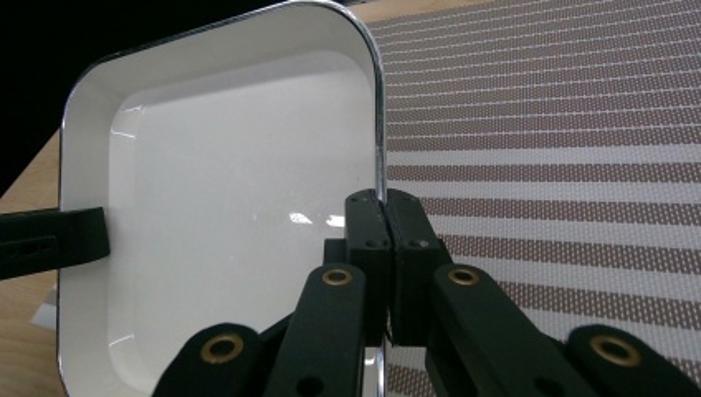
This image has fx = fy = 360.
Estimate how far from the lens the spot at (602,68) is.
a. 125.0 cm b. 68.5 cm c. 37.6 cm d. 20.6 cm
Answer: d
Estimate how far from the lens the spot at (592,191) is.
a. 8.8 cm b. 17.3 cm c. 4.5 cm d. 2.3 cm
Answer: b
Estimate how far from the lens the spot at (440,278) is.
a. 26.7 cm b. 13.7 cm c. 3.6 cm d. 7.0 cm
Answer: d
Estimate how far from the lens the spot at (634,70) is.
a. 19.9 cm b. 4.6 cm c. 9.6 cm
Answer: a
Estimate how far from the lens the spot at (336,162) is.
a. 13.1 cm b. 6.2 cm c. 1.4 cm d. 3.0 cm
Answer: a
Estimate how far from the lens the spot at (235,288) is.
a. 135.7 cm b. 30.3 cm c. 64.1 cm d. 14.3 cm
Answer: d
